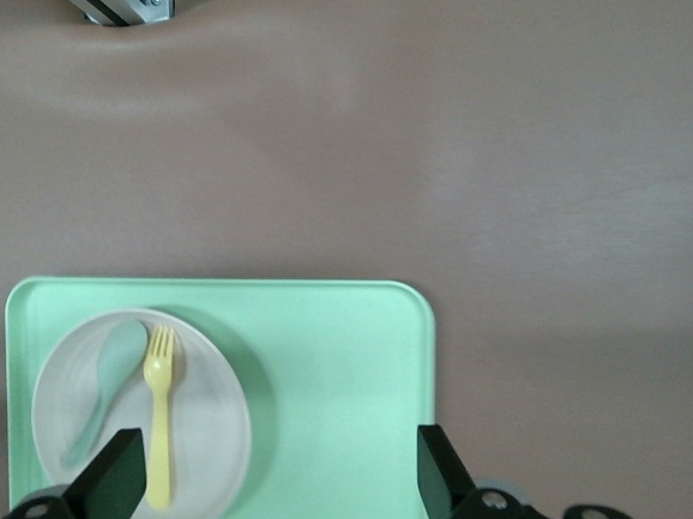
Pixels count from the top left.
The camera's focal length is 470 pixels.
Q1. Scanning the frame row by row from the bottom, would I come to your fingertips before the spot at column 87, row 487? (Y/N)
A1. N.

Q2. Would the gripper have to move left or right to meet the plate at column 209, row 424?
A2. Left.

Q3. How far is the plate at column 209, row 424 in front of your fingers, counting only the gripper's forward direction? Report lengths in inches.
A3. About 9 in.

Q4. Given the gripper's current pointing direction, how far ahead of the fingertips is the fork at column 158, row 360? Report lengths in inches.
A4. About 9 in.

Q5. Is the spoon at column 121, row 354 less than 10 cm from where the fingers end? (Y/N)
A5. N.

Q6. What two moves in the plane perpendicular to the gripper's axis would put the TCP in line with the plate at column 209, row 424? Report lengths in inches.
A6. Left by 3 in, then down by 4 in.

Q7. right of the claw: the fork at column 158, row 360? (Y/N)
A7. N.

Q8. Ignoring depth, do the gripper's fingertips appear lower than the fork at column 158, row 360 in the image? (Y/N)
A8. Y.

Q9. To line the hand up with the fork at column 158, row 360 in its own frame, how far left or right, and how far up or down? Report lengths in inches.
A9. Left by 5 in, then down by 2 in.

